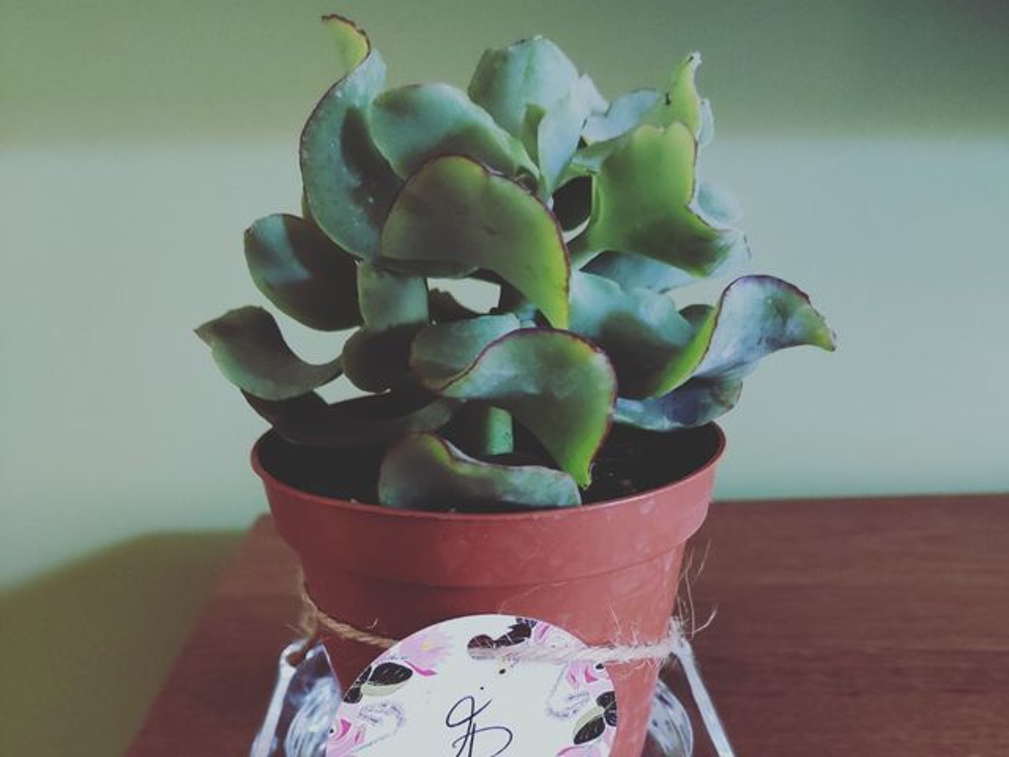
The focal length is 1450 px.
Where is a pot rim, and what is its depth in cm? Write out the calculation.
Pixel: (483, 518)
Endpoints: (275, 489), (714, 466)
Apparent size = √((714 − 275)² + (489 − 466)²) = 440 px
True size ≈ 9.2 cm
Distance from the camera = focal length × true size ÷ apparent size = 1450 × 9.2 ÷ 440 = 30.3 cm
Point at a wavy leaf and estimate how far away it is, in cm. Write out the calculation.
Pixel: (347, 152)
Endpoints: (344, 19), (347, 249)
Apparent size = √((347 − 344)² + (249 − 19)²) = 230 px
True size ≈ 4.9 cm
Distance from the camera = focal length × true size ÷ apparent size = 1450 × 4.9 ÷ 230 = 30.9 cm
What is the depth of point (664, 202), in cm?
29.9
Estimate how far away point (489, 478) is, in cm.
29.1
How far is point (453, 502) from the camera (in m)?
0.30
